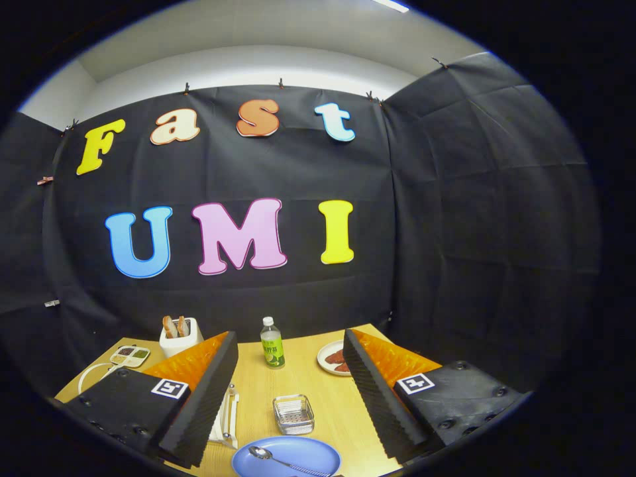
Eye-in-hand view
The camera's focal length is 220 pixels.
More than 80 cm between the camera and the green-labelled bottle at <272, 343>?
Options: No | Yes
No
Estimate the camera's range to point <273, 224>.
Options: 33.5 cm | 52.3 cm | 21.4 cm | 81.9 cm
81.9 cm
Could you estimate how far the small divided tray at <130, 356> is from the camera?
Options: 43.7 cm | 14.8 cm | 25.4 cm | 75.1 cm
43.7 cm
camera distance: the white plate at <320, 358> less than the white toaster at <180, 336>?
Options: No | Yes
No
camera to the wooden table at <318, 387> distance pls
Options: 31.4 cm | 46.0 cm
46.0 cm
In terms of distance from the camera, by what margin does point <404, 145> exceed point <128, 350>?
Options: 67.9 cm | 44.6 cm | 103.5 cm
44.6 cm
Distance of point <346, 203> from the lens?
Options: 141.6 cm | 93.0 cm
93.0 cm
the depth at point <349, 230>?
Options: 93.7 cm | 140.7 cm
93.7 cm
